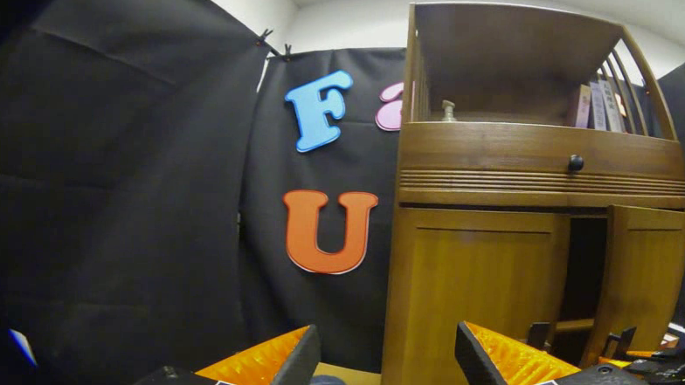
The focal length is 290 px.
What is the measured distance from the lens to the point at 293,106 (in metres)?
0.986

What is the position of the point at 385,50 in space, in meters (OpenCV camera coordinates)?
(0.142, -0.639, 0.964)

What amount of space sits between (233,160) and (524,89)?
961mm

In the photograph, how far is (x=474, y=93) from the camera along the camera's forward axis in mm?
769

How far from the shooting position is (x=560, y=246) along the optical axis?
0.300 m

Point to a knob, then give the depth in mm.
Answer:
(577,162), 288 mm

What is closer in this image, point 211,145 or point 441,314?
point 441,314

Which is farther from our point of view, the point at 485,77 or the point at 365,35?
the point at 365,35

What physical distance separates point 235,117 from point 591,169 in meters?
0.954

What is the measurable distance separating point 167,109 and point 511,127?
31.73 inches

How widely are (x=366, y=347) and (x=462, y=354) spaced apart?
2.607 ft

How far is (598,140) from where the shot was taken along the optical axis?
28.0cm

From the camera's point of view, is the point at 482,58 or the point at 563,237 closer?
the point at 563,237

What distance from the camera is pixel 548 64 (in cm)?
55.3

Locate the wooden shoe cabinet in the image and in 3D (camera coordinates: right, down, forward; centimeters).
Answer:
(540, 175), at (27.1, -3.1, 31.6)

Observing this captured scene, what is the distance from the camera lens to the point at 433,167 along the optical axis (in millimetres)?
381

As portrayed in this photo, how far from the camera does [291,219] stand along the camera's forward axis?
888 mm

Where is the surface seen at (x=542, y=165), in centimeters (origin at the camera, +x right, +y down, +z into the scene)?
(27.5, -4.7, 31.6)

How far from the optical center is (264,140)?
36.78 inches
